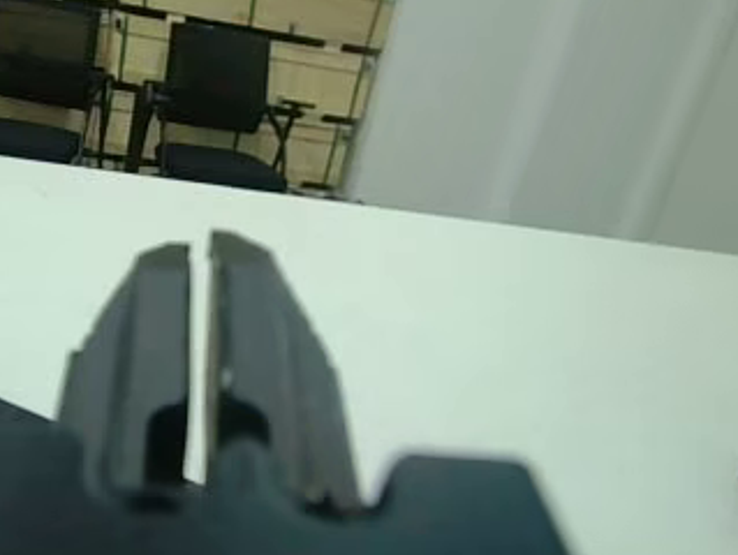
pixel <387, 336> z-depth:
41.2 cm
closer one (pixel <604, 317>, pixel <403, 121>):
Pixel <604, 317>
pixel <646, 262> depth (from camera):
72.7 cm
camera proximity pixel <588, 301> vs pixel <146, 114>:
Pixel <588, 301>
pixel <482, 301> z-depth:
51.1 cm
